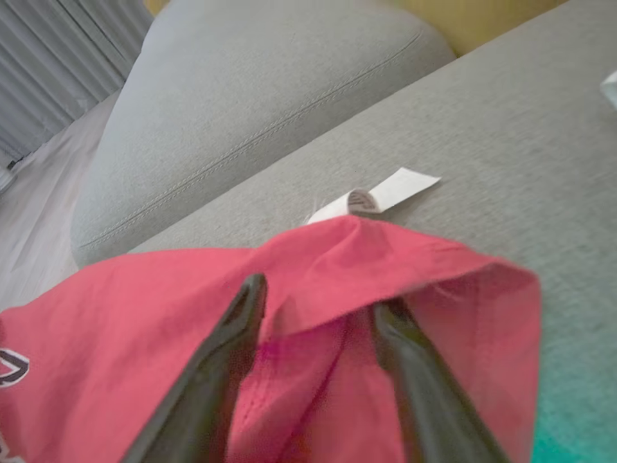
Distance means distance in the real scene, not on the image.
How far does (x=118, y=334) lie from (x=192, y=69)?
48.6 cm

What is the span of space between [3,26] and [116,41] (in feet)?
2.69

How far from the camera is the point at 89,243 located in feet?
1.27

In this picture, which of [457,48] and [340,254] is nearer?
[340,254]

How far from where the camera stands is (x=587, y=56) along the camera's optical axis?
0.16 meters

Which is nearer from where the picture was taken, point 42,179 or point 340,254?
point 340,254

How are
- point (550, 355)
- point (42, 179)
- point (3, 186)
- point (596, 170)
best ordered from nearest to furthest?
1. point (550, 355)
2. point (596, 170)
3. point (42, 179)
4. point (3, 186)

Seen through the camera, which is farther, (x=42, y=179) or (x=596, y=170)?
(x=42, y=179)

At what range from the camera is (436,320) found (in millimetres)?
96

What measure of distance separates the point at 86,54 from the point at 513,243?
3.64m

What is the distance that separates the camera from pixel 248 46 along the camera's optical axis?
0.48m

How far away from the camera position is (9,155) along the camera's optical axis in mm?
3014

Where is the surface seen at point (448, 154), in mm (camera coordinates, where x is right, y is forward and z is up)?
(66, 151, 36)

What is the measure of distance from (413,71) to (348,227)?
1.054 feet

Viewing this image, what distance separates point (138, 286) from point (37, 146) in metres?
3.90

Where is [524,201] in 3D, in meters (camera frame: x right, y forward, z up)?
(0.080, 0.116, 0.011)

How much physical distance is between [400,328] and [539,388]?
3.9 cm

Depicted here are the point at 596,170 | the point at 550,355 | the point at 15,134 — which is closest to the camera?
the point at 550,355

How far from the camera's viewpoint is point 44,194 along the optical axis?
190.2cm

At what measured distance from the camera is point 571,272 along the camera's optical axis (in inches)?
3.66

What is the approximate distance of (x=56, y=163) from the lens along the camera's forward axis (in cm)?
227.7

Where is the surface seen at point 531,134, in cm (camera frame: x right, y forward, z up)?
(9.6, 13.8, 4.2)

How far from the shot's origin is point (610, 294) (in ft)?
0.28
